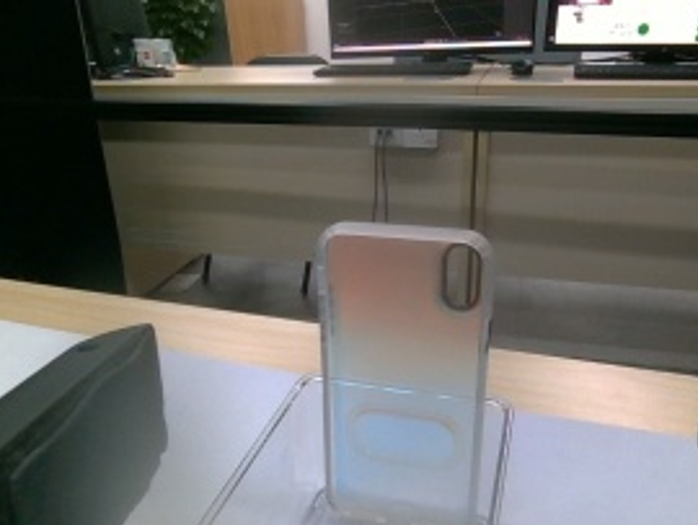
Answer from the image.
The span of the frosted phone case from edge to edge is 7.3 centimeters.
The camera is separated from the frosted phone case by 23.4 centimeters.
